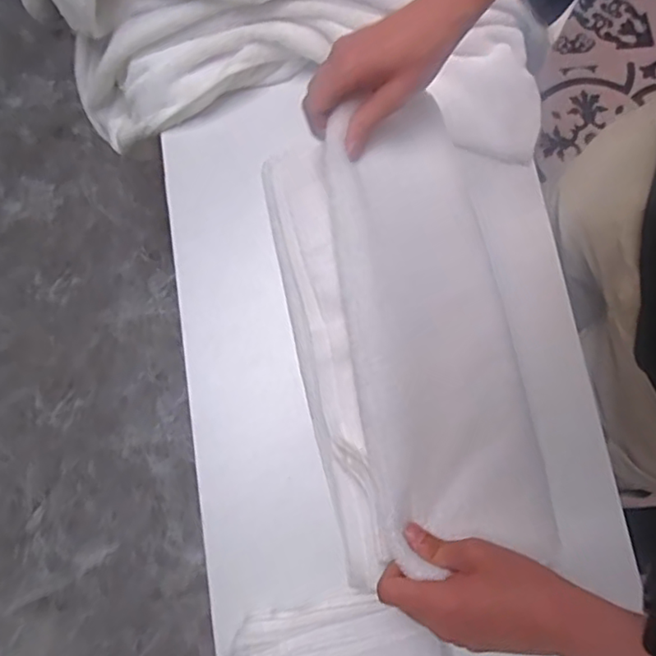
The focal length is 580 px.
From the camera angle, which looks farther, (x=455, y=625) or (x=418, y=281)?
(x=418, y=281)

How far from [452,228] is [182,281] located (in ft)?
0.95

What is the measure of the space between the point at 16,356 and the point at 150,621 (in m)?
0.67

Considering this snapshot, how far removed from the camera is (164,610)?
4.049 feet

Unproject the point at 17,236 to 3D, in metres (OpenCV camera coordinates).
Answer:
(-0.756, -0.223, 1.425)

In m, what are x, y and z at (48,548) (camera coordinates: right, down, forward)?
(-0.607, 0.480, 1.271)

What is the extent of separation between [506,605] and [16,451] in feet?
4.05

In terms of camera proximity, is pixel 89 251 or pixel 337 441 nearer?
pixel 337 441

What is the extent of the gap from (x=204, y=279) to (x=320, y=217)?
0.15 m

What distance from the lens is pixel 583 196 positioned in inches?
21.81

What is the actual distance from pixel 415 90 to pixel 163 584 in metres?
1.16

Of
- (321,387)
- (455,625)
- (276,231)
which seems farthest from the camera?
(276,231)

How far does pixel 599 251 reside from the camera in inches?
21.71

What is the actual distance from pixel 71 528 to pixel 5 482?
0.18m

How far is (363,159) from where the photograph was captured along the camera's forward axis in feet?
1.60

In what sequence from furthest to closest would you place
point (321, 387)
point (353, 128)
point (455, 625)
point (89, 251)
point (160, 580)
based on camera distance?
1. point (89, 251)
2. point (160, 580)
3. point (321, 387)
4. point (353, 128)
5. point (455, 625)

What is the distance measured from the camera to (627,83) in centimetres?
151.0

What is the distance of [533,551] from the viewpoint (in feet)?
1.53

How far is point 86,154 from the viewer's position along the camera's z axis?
1.48m

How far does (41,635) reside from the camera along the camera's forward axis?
123.4 cm

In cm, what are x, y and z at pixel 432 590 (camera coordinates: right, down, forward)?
(7.1, 17.9, 39.8)

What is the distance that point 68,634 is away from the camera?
1.22 meters

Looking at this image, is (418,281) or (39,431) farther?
(39,431)
